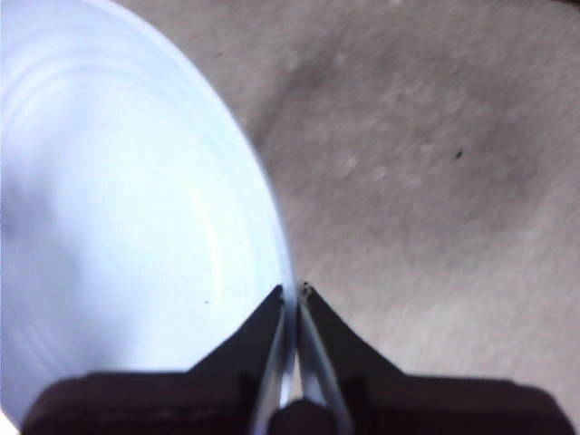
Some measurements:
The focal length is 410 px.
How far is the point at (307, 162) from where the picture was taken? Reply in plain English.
In camera coordinates, the point at (307, 162) has a depth of 32.6 cm.
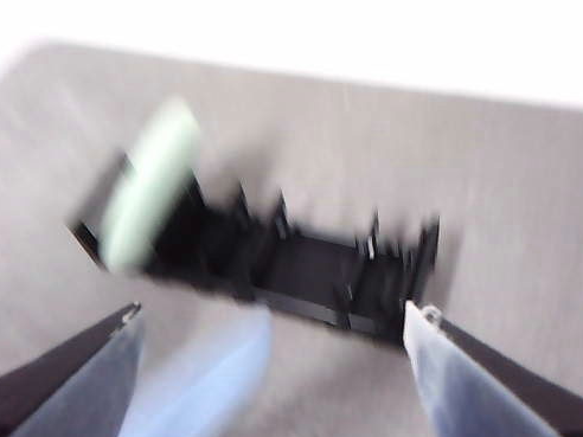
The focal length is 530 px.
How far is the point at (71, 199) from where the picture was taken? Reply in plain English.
In camera coordinates, the point at (71, 199) has a depth of 75.1 cm.
